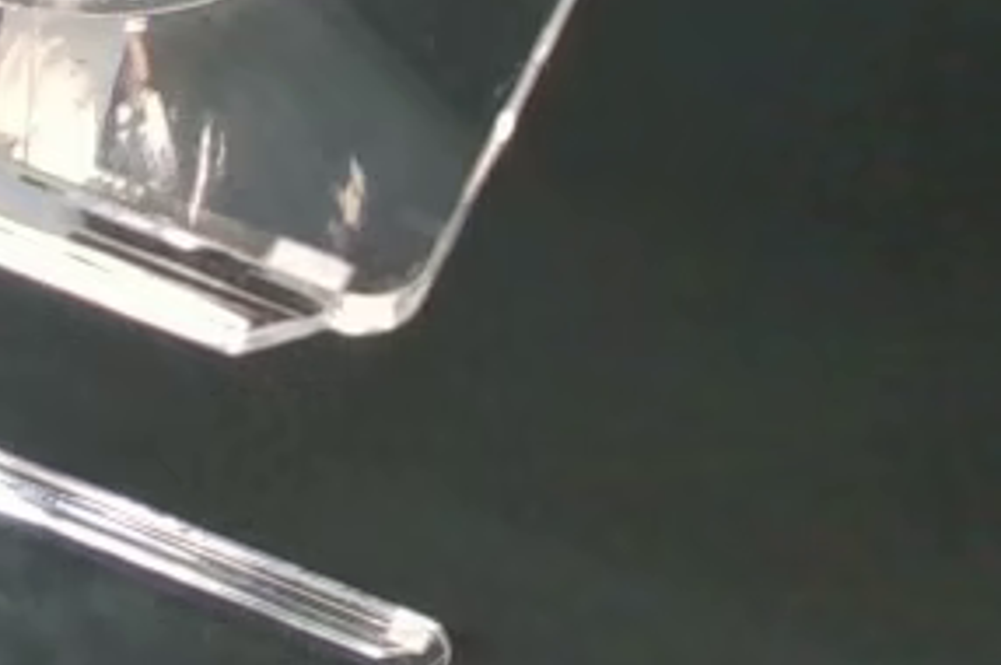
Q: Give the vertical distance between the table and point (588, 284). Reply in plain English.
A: Its height is 0 millimeters.
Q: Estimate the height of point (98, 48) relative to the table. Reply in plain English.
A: It's 187 millimeters up.
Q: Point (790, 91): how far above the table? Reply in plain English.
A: Its height is 0 millimeters.
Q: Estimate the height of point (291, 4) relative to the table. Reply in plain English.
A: It's 187 millimeters up.
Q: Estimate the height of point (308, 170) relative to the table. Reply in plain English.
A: Its height is 187 millimeters.
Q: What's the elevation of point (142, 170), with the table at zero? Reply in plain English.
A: It's 186 millimeters up.
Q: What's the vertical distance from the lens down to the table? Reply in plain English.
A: The camera is at 305 millimeters.
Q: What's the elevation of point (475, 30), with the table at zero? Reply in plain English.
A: It's 187 millimeters up.
